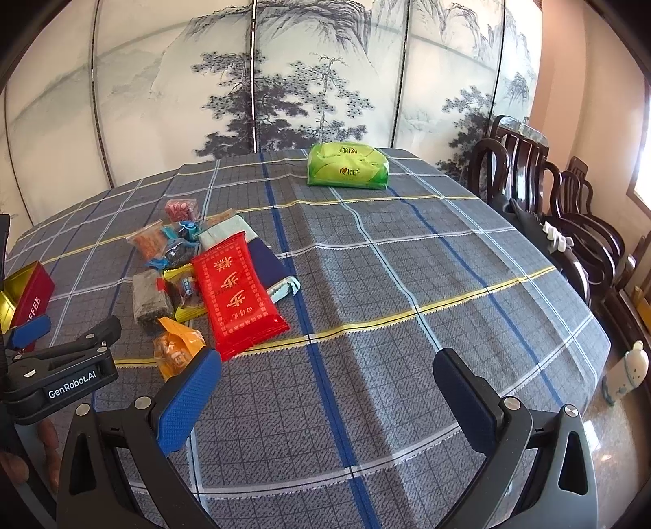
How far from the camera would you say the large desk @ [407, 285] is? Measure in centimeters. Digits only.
24.9
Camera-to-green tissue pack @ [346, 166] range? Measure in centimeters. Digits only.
38.0
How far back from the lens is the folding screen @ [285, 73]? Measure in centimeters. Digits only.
52.3
